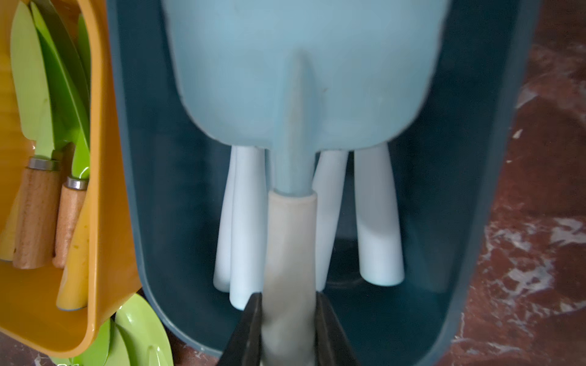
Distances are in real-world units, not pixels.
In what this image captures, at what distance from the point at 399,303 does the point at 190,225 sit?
145mm

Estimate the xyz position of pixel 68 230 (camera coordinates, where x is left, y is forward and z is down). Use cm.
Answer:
(19.4, 18.1, 3.9)

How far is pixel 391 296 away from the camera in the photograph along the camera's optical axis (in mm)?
131

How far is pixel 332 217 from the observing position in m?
0.130

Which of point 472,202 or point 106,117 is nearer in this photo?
point 472,202

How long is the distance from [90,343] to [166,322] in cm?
8.0

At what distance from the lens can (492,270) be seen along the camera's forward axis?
5.72 inches

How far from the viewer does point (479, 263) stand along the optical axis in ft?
0.480

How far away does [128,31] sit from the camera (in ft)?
0.325

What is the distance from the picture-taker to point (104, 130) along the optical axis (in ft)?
0.365

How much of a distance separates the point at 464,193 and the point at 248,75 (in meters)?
0.095

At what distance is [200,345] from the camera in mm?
119

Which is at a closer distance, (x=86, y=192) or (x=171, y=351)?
(x=86, y=192)

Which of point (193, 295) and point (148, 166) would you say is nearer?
point (148, 166)

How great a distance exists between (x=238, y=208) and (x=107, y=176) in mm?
78

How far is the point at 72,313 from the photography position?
0.169m

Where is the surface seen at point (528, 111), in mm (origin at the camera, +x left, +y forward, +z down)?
(-148, 125, -41)

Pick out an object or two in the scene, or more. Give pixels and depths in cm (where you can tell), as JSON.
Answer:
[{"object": "pale blue shovel", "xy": [301, 79]}, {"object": "dark blue box", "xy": [152, 189], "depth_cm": 11.9}]
